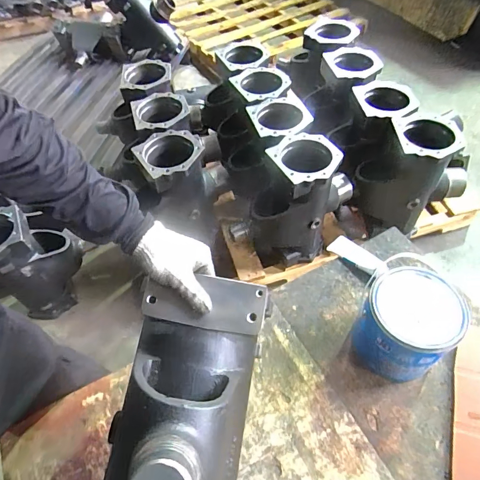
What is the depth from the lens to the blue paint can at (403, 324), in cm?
67.5
